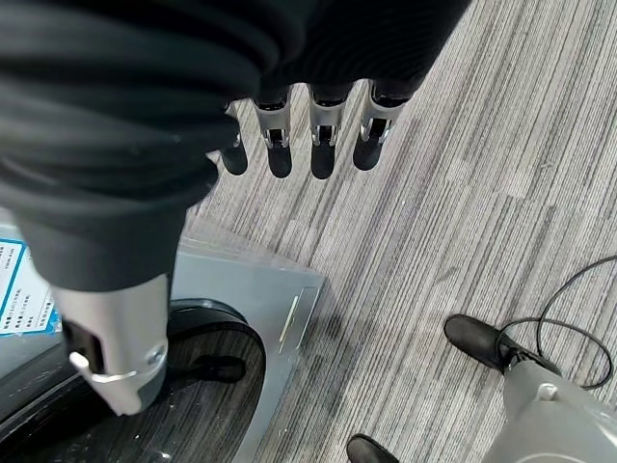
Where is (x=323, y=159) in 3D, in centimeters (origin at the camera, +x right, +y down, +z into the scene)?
(1.8, -5.0, 17.7)

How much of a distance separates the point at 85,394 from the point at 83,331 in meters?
0.228

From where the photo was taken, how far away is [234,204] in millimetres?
851

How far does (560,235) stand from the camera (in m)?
0.560

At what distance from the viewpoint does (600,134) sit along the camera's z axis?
1.820ft

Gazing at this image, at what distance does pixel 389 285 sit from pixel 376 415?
26.7cm

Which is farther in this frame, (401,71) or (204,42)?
(401,71)

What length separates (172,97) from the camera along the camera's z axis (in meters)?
0.047

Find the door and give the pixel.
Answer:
(217, 410)

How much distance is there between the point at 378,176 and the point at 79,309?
0.699m

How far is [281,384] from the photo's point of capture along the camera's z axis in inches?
23.92

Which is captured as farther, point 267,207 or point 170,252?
point 267,207

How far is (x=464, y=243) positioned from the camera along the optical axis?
2.006ft

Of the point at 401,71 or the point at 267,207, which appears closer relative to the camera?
the point at 401,71

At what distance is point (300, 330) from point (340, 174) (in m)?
0.378

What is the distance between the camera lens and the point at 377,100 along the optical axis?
0.403 feet

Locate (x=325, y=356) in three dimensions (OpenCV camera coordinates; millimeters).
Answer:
(73, 251, 682)

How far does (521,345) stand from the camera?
556 mm
